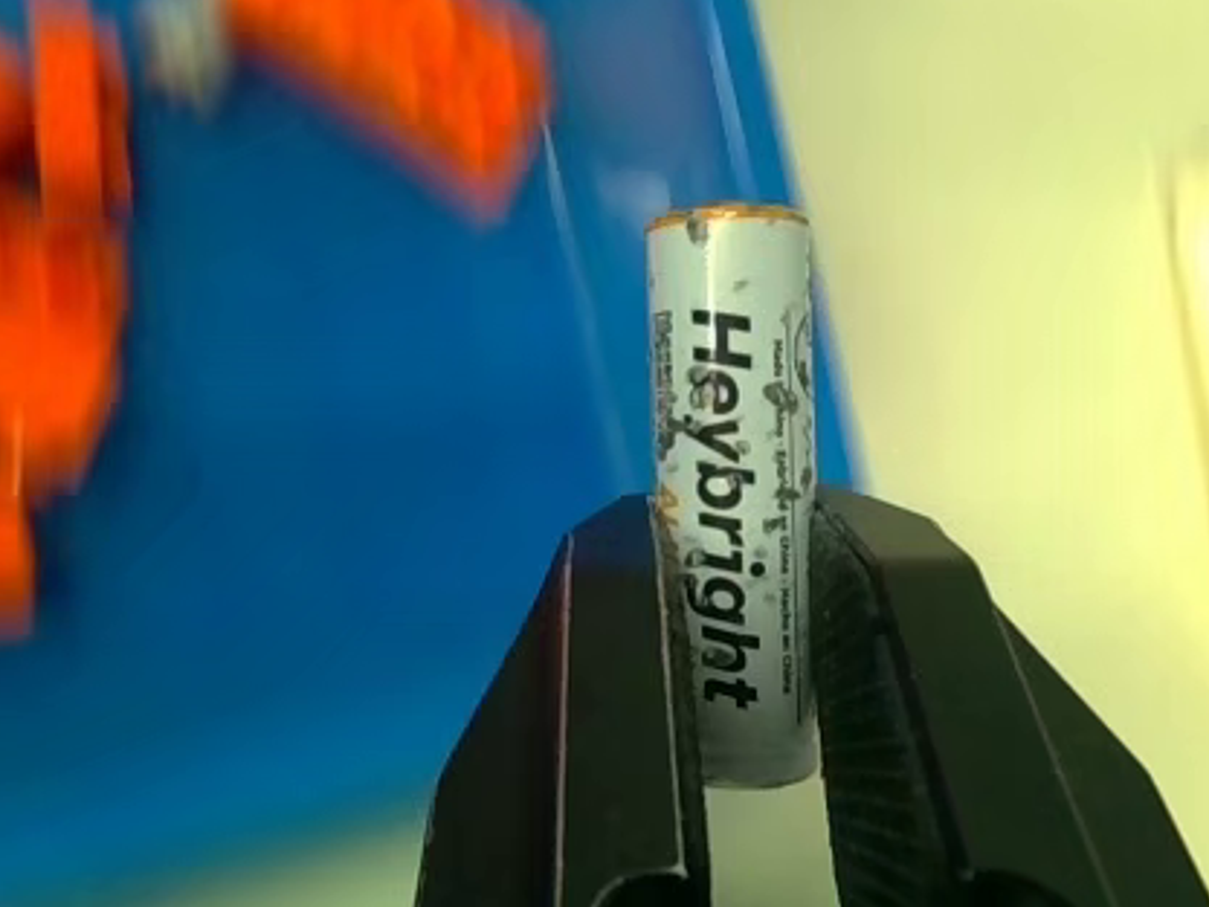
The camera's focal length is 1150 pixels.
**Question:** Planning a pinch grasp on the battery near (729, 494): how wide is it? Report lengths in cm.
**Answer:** 1.2 cm.

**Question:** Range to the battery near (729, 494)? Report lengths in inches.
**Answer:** 3.4 in.

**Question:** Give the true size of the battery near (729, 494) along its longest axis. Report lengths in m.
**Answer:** 0.044 m.

